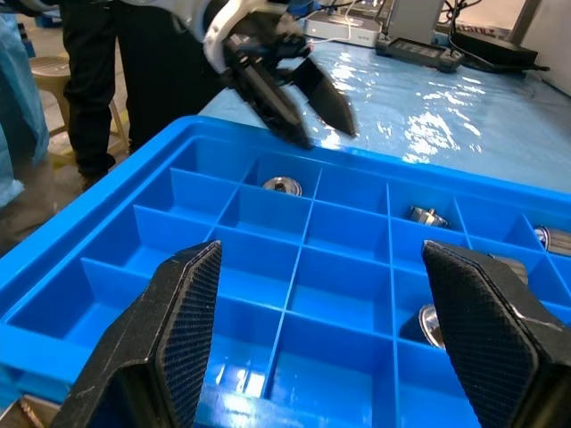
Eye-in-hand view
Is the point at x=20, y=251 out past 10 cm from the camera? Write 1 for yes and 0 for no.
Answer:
1
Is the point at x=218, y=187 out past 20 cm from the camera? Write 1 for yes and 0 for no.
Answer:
1
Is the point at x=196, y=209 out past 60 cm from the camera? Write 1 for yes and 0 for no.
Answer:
0
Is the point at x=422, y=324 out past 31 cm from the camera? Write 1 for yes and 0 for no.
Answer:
0
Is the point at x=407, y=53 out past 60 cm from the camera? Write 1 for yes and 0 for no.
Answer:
1
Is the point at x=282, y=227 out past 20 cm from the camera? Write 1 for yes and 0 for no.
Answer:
1
